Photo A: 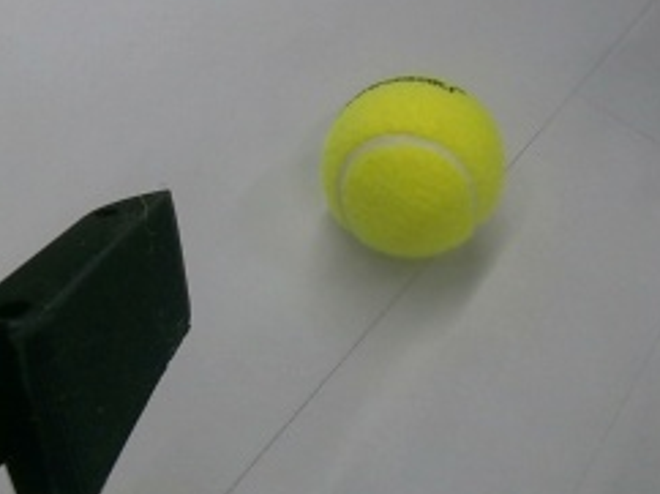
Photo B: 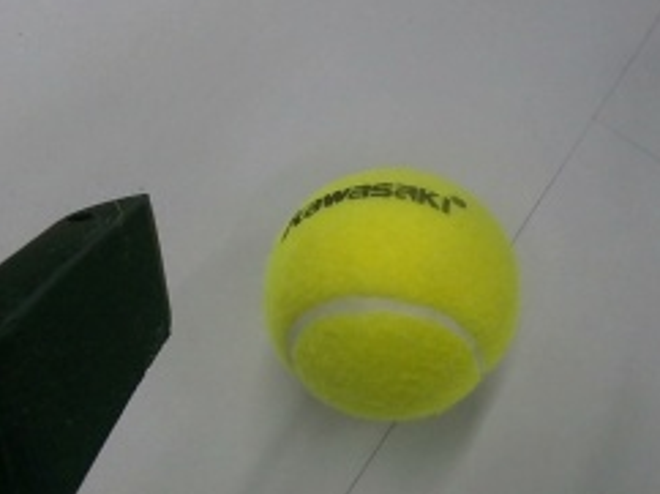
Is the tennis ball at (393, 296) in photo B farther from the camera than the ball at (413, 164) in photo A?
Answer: No.
